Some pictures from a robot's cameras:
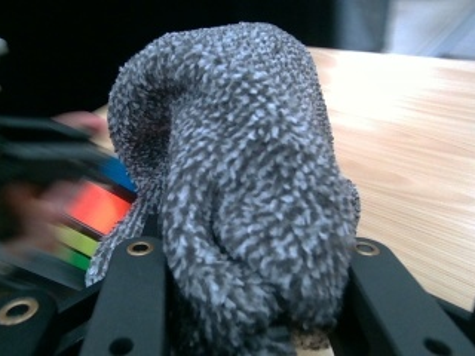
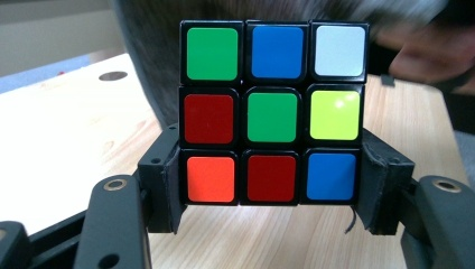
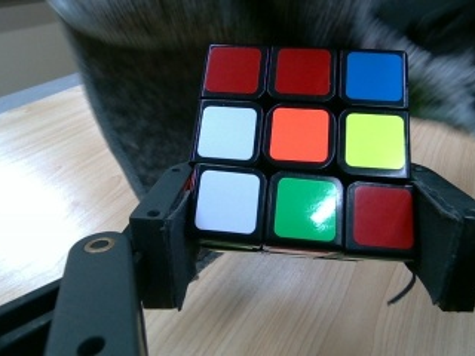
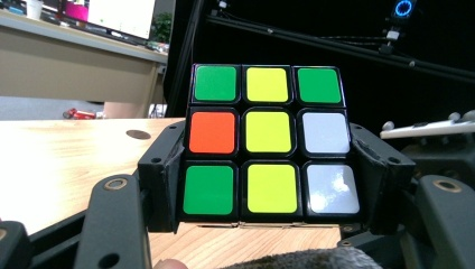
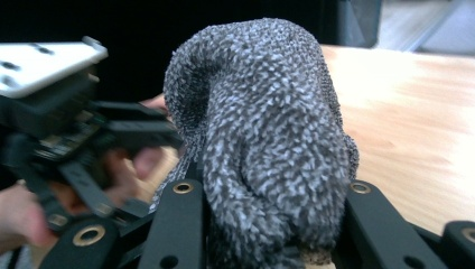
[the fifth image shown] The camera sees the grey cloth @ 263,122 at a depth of 6.9 centimeters.
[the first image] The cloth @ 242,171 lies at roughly 7.0 centimeters from the camera.
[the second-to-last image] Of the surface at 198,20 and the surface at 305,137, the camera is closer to the surface at 305,137.
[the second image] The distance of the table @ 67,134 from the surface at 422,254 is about 33.8 centimeters.
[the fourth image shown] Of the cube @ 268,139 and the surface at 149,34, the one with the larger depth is the surface at 149,34.
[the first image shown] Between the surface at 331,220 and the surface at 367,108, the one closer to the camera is the surface at 331,220.
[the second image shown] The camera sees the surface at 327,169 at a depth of 8.2 centimeters.
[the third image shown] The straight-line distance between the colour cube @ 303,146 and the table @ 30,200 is 26.5 centimeters.
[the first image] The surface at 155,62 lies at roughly 8.4 centimeters from the camera.
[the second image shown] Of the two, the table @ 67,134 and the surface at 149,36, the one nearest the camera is the surface at 149,36.
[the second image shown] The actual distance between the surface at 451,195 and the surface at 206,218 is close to 16.7 centimeters.
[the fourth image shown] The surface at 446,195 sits 6.1 centimeters from the camera.
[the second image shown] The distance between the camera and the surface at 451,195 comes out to 6.2 centimeters.
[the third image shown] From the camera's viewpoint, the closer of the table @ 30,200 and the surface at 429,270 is the surface at 429,270.
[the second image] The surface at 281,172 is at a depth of 8.2 centimeters.
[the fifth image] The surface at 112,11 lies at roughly 77.3 centimeters from the camera.
